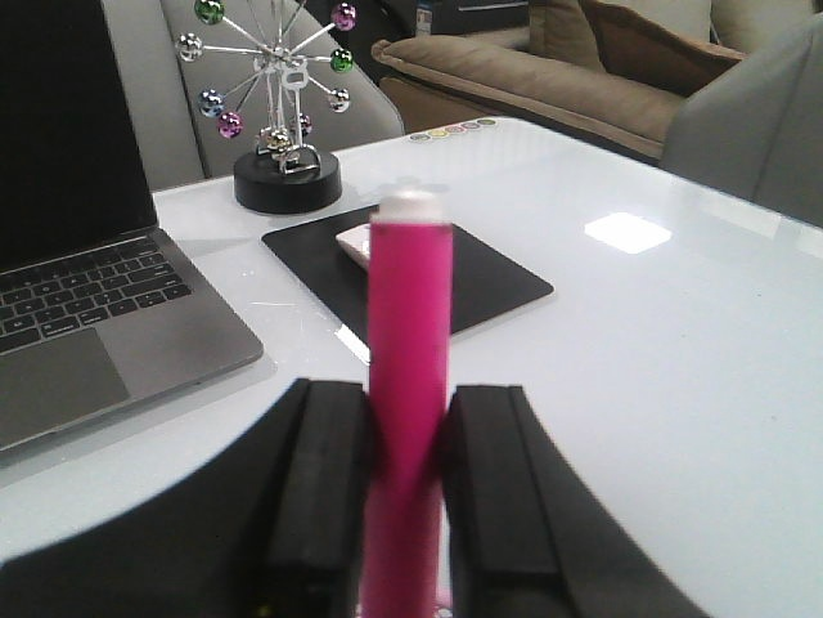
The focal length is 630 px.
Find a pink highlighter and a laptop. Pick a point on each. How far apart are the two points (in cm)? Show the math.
Pink highlighter: at (409, 263), depth ≈ 10.3 cm
Laptop: at (112, 322), depth ≈ 42.9 cm
Offset across the image ≈ 20.4 cm
Depth offset = 42.9 - 10.3 = 32.6 cm
Total distance = sqrt(offset across the image^2 + depth offset^2) = sqrt(20.4^2 + 32.6^2) = 38.5 cm
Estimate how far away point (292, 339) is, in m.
0.435
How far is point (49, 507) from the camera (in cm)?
31.5
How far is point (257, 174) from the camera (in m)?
0.596
